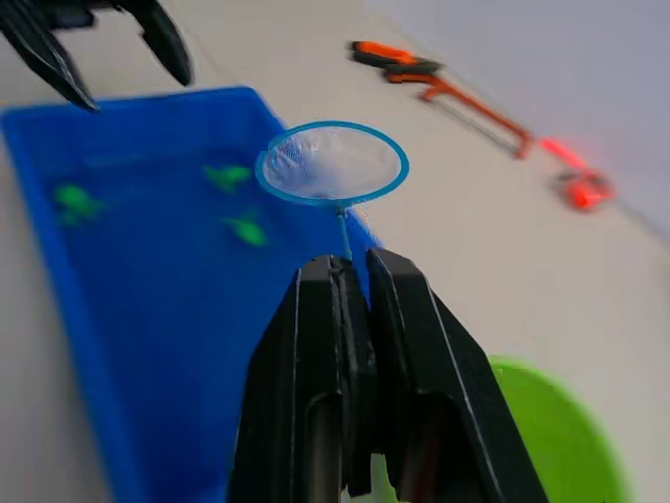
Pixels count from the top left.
depth from camera for the spot at (395, 308)
In cm, please.
Answer: approx. 6.7 centimetres
depth of the spot at (536, 182)
In cm, please.
Answer: approx. 57.5 centimetres
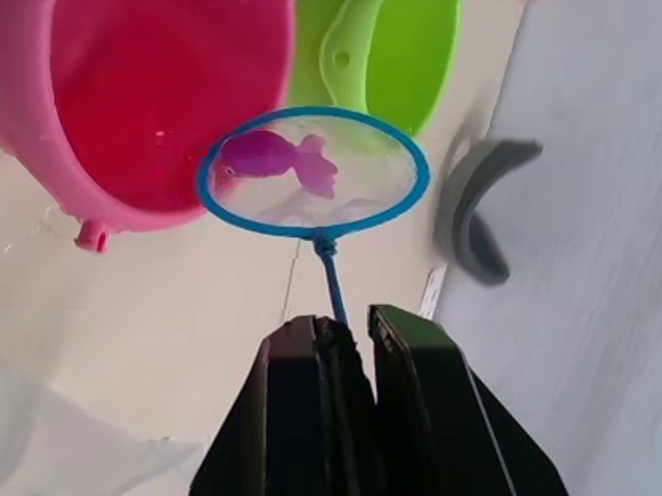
depth from camera for the spot at (72, 340)
In cm, please.
Answer: approx. 31.2 centimetres
depth of the spot at (264, 362)
In cm, please.
Answer: approx. 7.4 centimetres
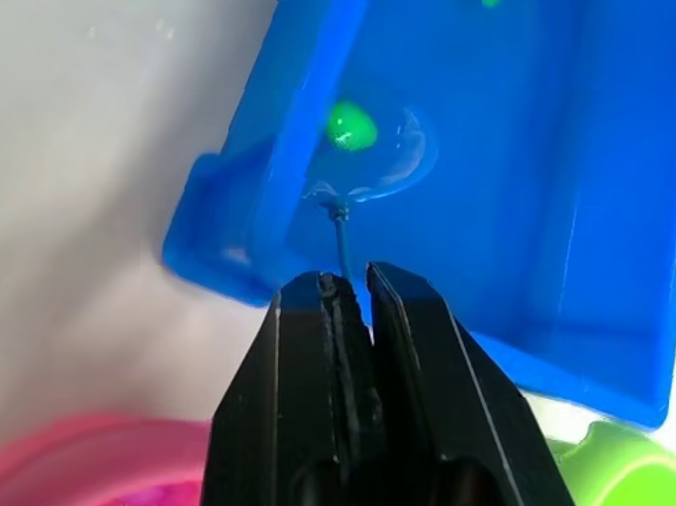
depth from camera for the spot at (419, 316)
In cm, please.
Answer: approx. 7.2 centimetres
depth of the spot at (207, 180)
In cm, please.
Answer: approx. 19.7 centimetres
